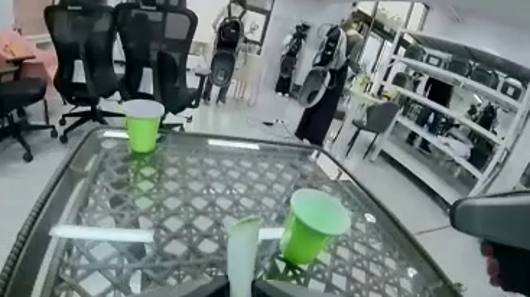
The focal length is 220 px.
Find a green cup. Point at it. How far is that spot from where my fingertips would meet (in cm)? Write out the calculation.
Where the fingertips would meet: pixel (252, 272), depth ≈ 11.0 cm
Green cup: pixel (316, 219), depth ≈ 22.8 cm
Forward = object depth − fingertip depth = 22.8 − 11.0 = 11.8 cm
Right of the fingertips ≈ 8.0 cm
Down from the fingertips ≈ -0.1 cm
Total distance = √(forward² + right² + down²) = √(11.8² + 8.0² + (-0.1)²) = 14.3 cm
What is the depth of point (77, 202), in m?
0.27
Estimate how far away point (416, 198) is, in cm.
209.8
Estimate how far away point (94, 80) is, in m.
1.33
